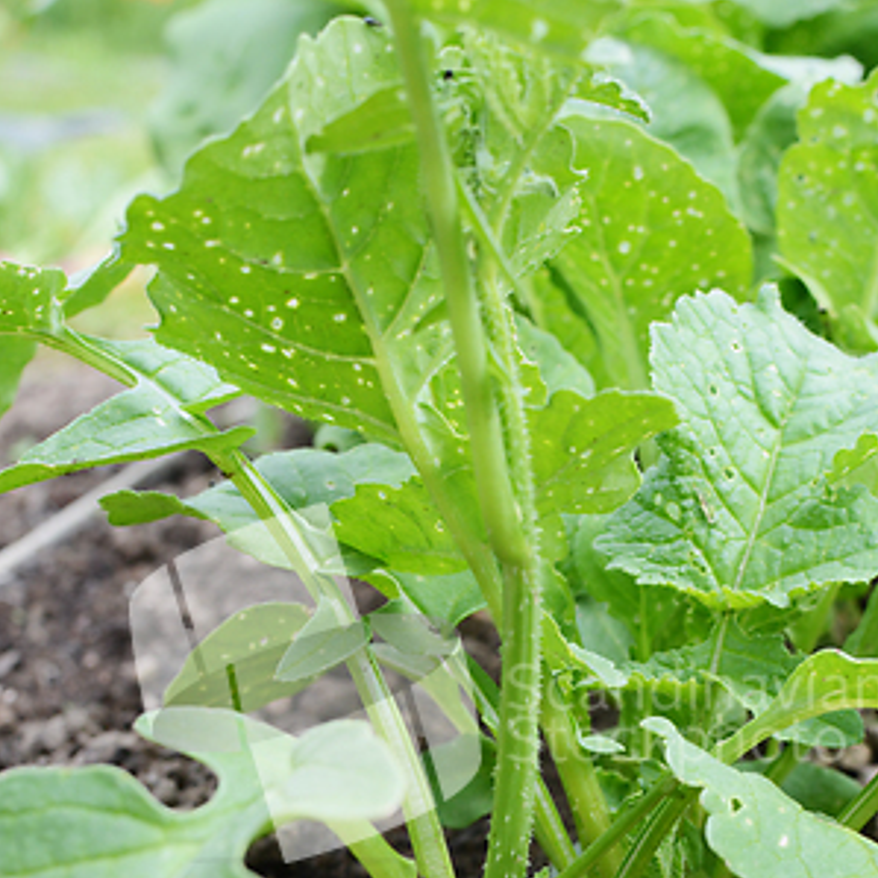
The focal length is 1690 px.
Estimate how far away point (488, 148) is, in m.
0.232
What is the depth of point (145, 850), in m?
0.208
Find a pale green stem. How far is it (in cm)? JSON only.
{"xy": [847, 820], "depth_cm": 27.7}
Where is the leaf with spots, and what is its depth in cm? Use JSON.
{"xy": [306, 245], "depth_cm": 23.6}
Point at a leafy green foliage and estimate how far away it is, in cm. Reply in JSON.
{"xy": [767, 462], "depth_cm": 27.8}
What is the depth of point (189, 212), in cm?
22.9
